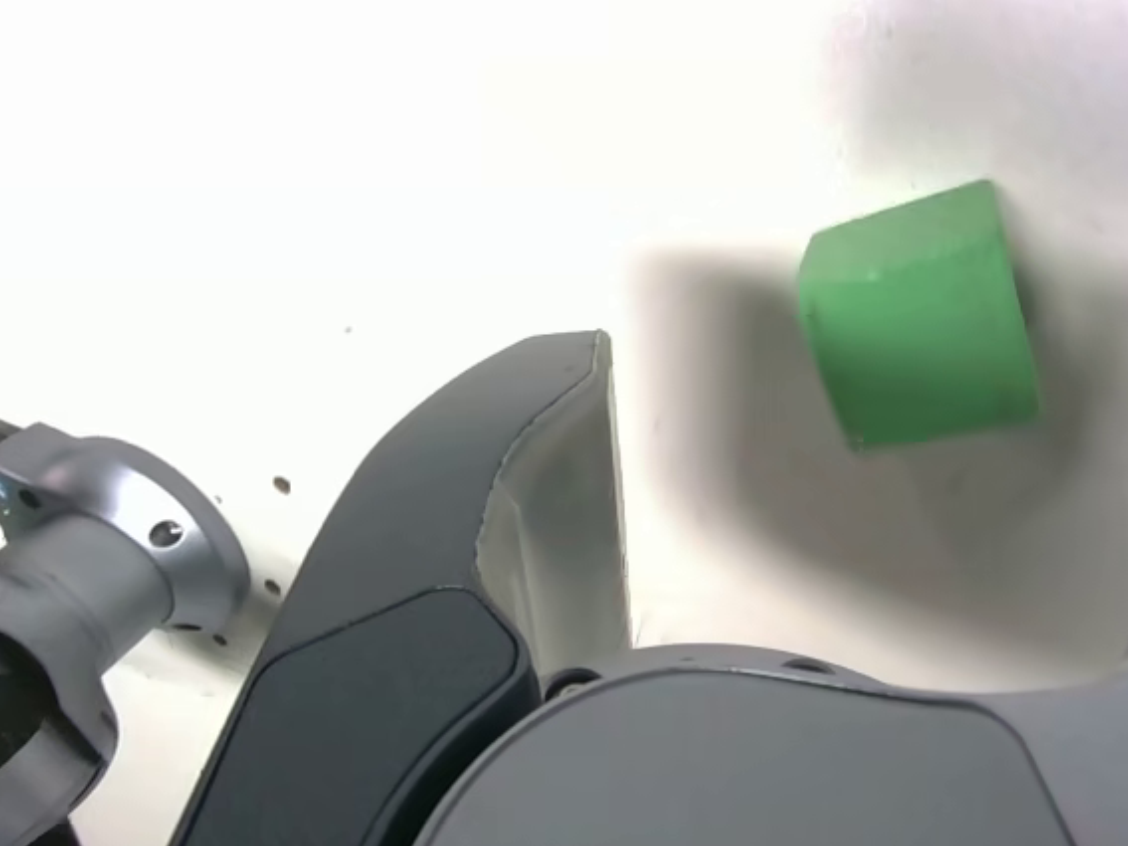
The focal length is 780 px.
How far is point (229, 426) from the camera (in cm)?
30.0
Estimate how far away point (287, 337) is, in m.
0.265
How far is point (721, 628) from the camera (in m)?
0.267
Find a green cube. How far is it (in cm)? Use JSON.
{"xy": [908, 289], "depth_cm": 15.1}
